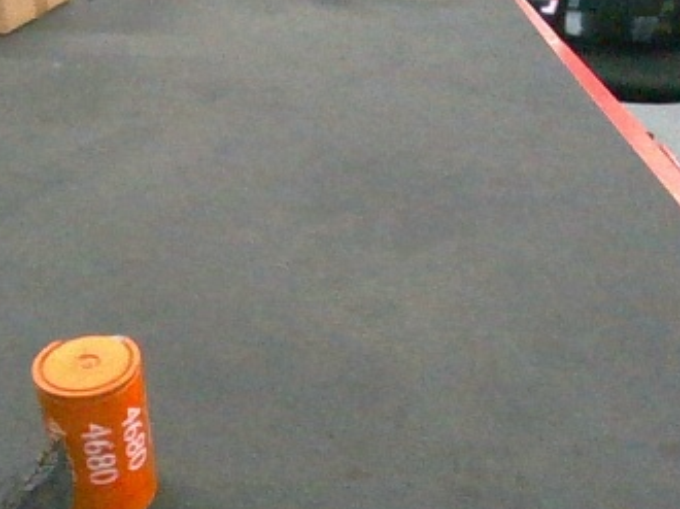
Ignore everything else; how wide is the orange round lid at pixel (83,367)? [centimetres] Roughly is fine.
4
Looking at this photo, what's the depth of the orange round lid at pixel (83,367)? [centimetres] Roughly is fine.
35
